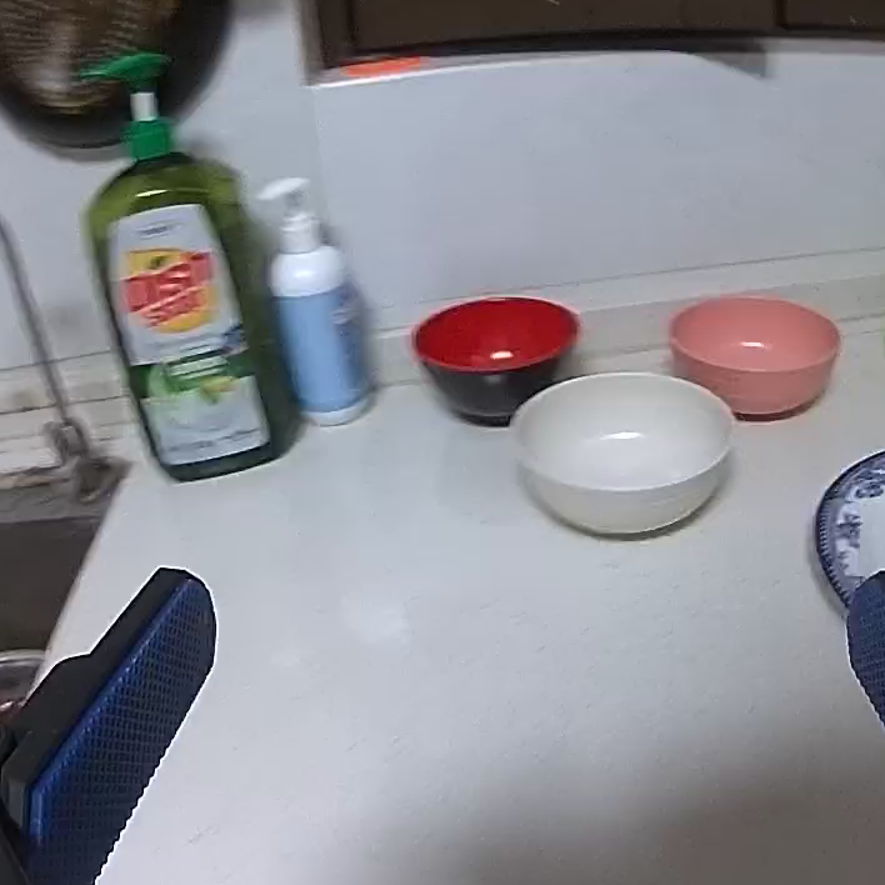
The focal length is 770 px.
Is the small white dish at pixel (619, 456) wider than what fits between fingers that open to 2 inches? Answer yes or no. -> yes
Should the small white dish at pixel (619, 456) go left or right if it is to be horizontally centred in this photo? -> left
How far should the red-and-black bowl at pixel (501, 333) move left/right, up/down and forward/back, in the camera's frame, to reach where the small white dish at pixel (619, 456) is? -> 3.0 inches right, 3.1 inches down and 4.0 inches back
